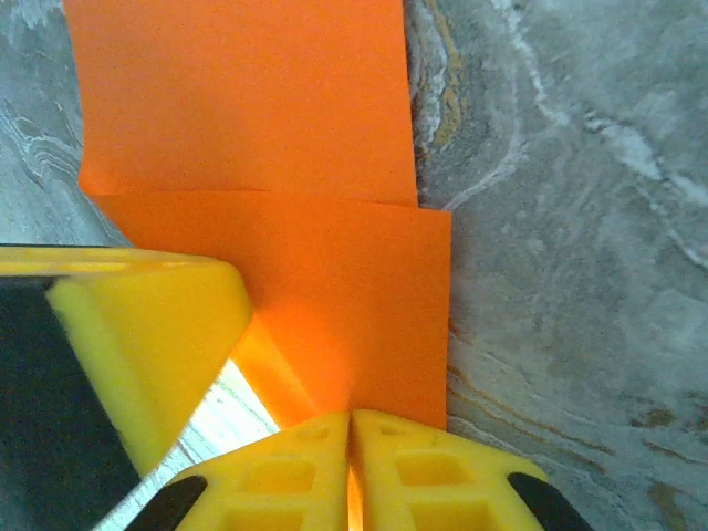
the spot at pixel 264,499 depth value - 6 centimeters
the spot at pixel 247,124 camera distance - 9 centimeters
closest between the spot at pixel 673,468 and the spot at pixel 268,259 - the spot at pixel 673,468
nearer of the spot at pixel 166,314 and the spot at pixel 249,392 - the spot at pixel 166,314
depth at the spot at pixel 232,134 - 9 centimeters
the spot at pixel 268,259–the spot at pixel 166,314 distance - 2 centimeters
